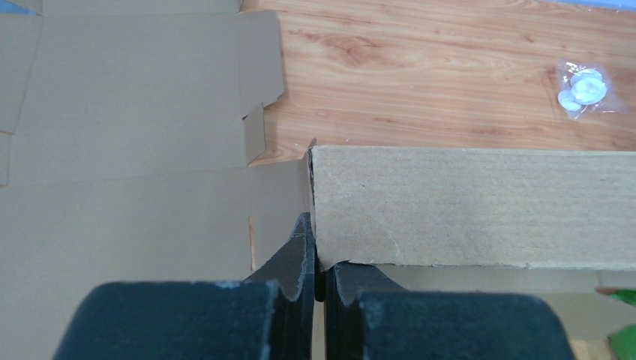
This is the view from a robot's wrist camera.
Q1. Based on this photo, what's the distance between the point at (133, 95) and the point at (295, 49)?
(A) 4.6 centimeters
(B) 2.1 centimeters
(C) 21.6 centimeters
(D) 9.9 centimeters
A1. C

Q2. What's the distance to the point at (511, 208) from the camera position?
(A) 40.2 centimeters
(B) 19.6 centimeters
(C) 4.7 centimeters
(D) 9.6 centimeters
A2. D

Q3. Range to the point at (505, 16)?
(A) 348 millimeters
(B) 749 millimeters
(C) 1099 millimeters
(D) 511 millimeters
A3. D

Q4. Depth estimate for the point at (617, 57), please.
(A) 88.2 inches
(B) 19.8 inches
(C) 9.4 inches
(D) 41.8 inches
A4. B

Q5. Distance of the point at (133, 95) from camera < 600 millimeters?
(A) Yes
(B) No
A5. A

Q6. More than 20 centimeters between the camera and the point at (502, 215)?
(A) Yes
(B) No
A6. B

